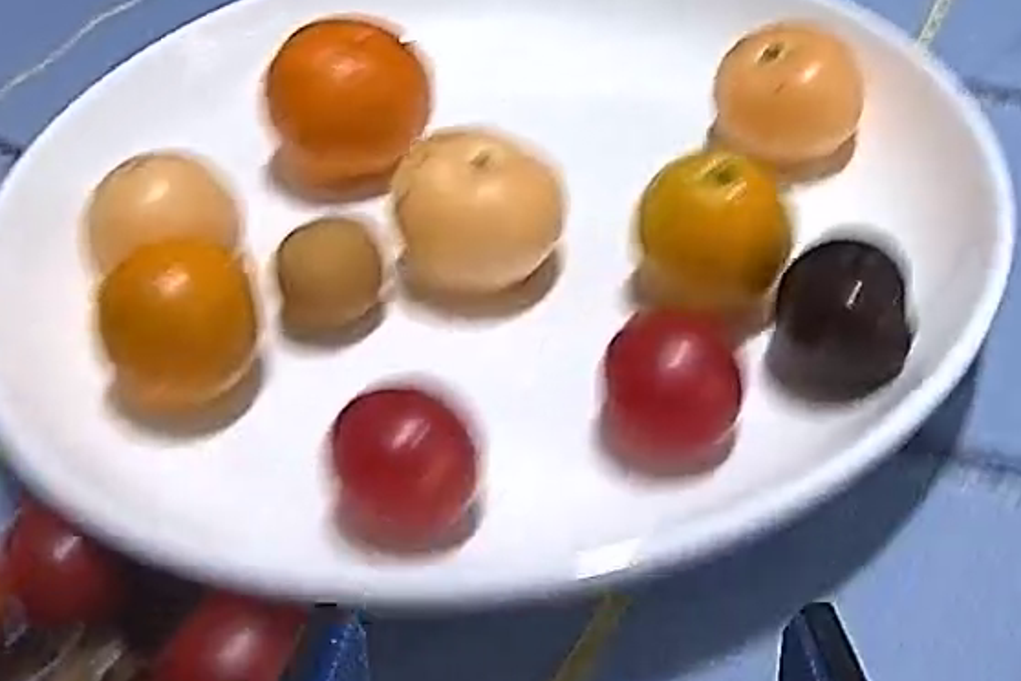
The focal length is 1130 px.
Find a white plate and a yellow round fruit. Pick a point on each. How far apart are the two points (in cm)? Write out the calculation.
White plate: at (566, 46), depth ≈ 35.1 cm
Yellow round fruit: at (718, 237), depth ≈ 23.9 cm
Gap across the image ≈ 8.0 cm
Depth gap = 35.1 - 23.9 = 11.2 cm
Distance = sqrt(gap across the image^2 + depth gap^2) = sqrt(8.0^2 + 11.2^2) = 13.8 cm
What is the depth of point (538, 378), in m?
0.25
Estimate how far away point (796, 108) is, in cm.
28.8
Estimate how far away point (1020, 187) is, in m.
0.31
